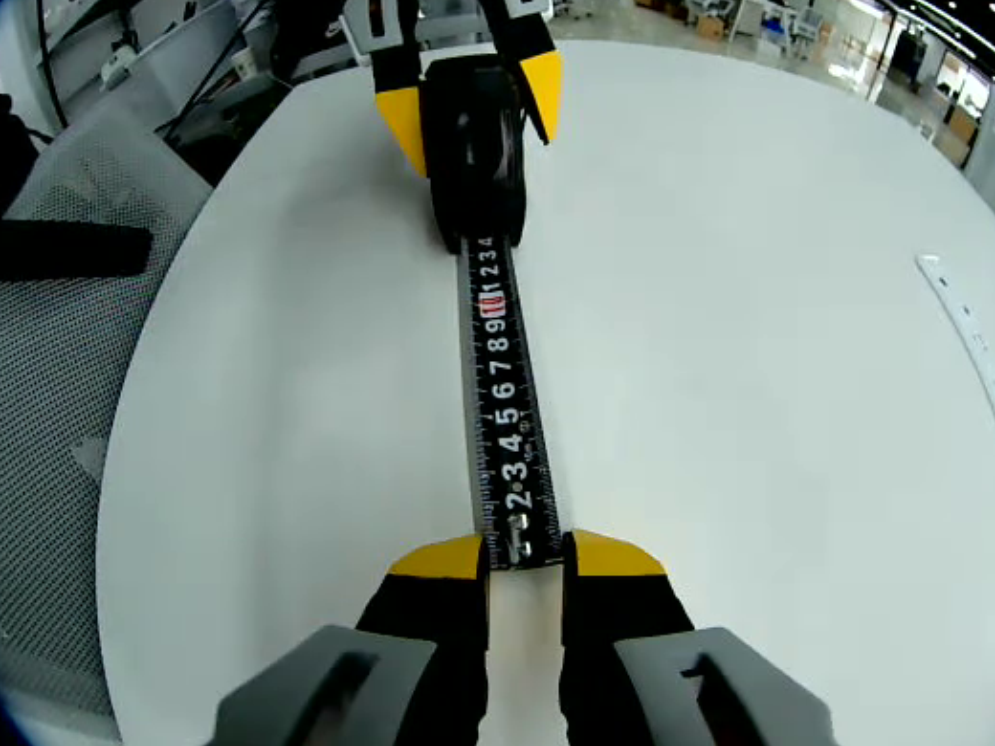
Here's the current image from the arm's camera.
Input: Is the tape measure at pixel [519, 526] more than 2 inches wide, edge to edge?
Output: no
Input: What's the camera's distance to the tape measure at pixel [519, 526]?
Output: The camera is 4.5 inches from the tape measure at pixel [519, 526].
